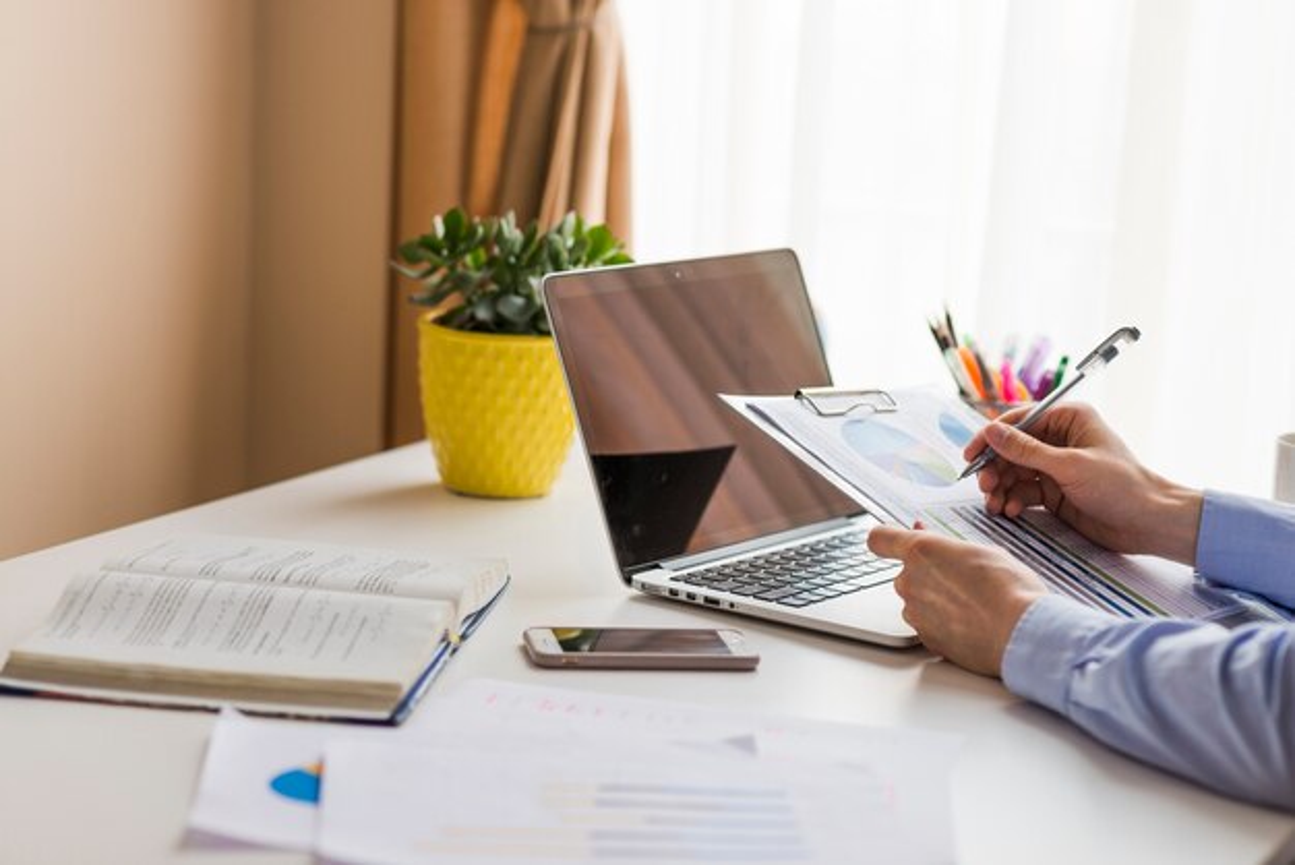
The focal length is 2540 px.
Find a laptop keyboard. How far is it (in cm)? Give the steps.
Location: (799, 572)
Opposite edges: (673, 580), (894, 563)
Span in the image = sqrt((894 - 673)^2 + (580 - 563)^2) = 222 px
Actual span ≈ 13.8 cm
Distance = focal length * actual span / span in the image = 2540 * 13.8 / 222 = 157.9 cm
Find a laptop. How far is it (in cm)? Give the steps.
Location: (704, 450)
Opposite edges: (617, 267), (828, 632)
Span in the image = sqrt((828 - 617)^2 + (632 - 267)^2) = 422 px
Actual span ≈ 27.1 cm
Distance = focal length * actual span / span in the image = 2540 * 27.1 / 422 = 163.1 cm
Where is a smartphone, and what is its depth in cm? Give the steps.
Location: (640, 648)
Opposite edges: (522, 640), (758, 654)
Span in the image = sqrt((758 - 522)^2 + (654 - 640)^2) = 236 px
Actual span ≈ 13.3 cm
Distance = focal length * actual span / span in the image = 2540 * 13.3 / 236 = 143.1 cm
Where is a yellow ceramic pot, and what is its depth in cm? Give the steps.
Location: (493, 410)
Opposite edges: (429, 315), (538, 495)
Span in the image = sqrt((538 - 429)^2 + (495 - 315)^2) = 210 px
Actual span ≈ 14.7 cm
Distance = focal length * actual span / span in the image = 2540 * 14.7 / 210 = 177.8 cm
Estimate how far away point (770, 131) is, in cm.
224.7
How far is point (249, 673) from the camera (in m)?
1.330
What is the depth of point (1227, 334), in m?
2.058
